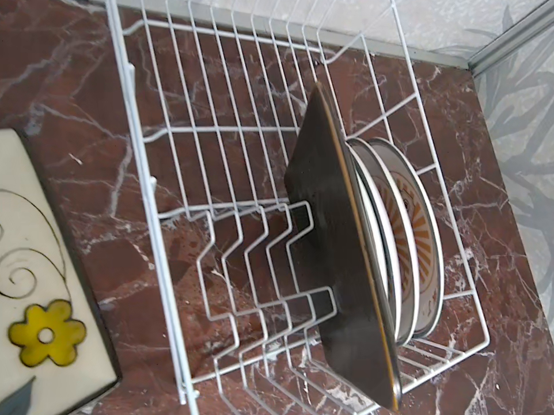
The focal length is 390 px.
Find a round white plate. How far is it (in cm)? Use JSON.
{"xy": [428, 247], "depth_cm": 31.5}
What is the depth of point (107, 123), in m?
0.377
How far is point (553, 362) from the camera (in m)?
0.707
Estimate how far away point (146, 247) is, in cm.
37.1
